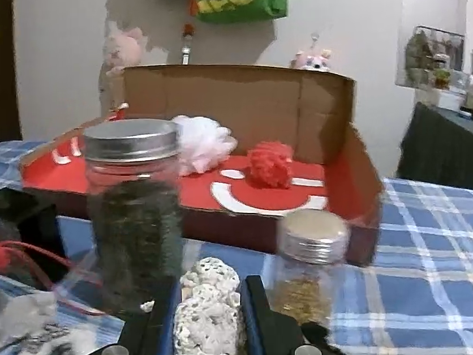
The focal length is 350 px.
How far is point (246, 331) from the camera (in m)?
0.10
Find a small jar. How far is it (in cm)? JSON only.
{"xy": [310, 266], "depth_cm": 18.3}
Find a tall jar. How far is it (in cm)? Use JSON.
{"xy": [134, 199], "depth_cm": 18.3}
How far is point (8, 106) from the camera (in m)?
1.51
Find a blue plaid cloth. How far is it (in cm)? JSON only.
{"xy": [465, 289], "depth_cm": 23.5}
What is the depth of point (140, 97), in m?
0.54
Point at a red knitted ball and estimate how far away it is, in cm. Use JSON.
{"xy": [270, 168], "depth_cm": 41.0}
